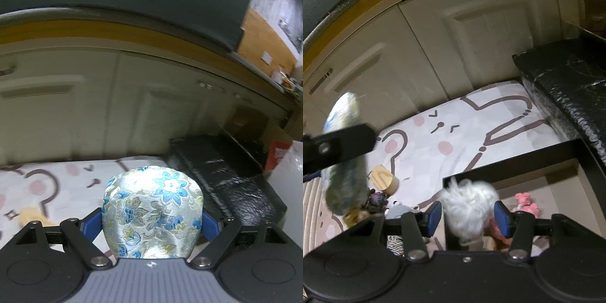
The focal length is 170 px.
[request] I want to know how far the black textured case near (593,93) is from the camera. I need it in cm. Spell it out.
[reply] Nineteen centimetres
[request] Please tell me the depth of the black-rimmed box near (588,172) as seen from the camera. I need it in cm. Spell it out.
[reply] Eighteen centimetres
[request] Please report the distance between the lens and the wooden cylinder near (383,178). I need it in cm. Spell it out.
[reply] Thirty-five centimetres
